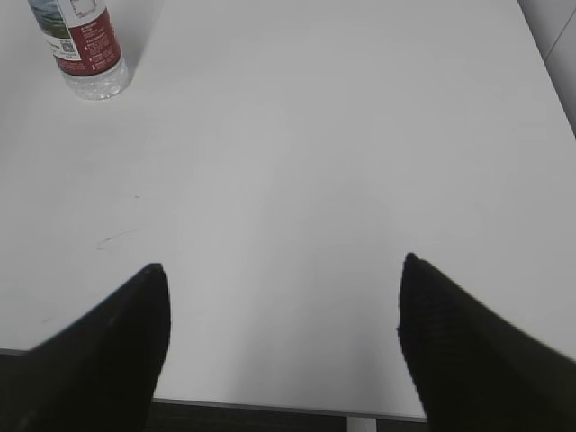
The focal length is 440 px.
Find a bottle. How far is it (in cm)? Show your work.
Position in the image: (85, 45)
Edge pixels: (53, 56), (113, 29)
Size in pixels = sqrt((113 - 53)^2 + (56 - 29)^2) = 66 px
Real size ≈ 6.1 cm
Distance from the camera = focal length * real size / size in pixels = 440 * 6.1 / 66 = 40.7 cm
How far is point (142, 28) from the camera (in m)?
0.543
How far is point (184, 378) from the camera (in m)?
0.322
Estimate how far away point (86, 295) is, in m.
0.353
